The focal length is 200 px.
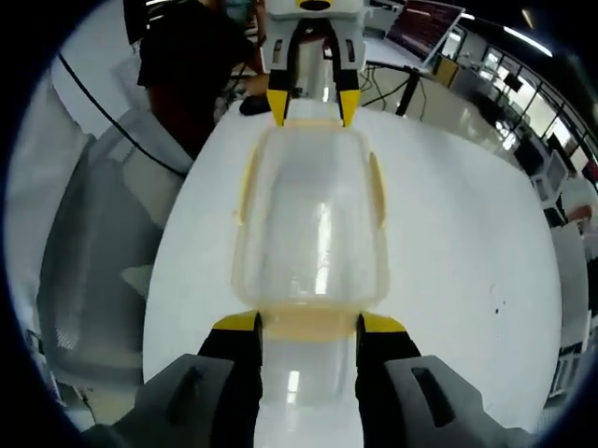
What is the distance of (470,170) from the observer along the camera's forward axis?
0.363m

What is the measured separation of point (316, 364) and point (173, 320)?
195 millimetres

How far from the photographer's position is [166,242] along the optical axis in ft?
0.817

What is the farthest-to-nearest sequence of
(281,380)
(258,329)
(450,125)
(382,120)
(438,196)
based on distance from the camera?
(450,125), (382,120), (438,196), (281,380), (258,329)

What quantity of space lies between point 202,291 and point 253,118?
371 millimetres

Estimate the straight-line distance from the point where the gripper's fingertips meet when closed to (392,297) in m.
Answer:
0.148

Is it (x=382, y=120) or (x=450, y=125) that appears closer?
(x=382, y=120)

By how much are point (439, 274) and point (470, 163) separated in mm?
366

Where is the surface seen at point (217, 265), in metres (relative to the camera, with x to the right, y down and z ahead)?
(-0.120, 0.050, 0.240)

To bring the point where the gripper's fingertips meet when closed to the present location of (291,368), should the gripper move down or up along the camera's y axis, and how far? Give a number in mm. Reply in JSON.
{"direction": "down", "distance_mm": 109}

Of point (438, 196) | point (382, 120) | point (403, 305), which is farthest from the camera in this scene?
point (382, 120)

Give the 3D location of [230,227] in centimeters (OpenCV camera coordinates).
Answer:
(-10.9, -0.1, 26.5)

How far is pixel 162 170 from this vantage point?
0.933ft

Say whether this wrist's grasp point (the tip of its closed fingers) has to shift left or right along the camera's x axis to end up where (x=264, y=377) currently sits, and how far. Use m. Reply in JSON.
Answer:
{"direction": "left", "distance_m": 0.062}

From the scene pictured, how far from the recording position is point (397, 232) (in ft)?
0.894

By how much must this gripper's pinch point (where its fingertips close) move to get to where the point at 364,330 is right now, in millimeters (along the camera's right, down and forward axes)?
(17, -4, -42)

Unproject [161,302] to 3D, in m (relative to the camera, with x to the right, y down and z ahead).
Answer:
(-0.207, 0.107, 0.208)

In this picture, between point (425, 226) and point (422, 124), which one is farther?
point (422, 124)

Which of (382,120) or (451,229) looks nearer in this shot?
(451,229)

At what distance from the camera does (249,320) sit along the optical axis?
0.310 feet

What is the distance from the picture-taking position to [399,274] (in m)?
0.244

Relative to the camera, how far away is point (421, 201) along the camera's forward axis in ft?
0.992

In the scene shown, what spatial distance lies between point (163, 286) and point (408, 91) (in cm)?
86.9

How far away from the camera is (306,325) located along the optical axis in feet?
0.379

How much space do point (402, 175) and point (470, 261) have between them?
0.663 ft

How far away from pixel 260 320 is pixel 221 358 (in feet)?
0.152

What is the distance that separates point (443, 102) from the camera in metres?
2.196
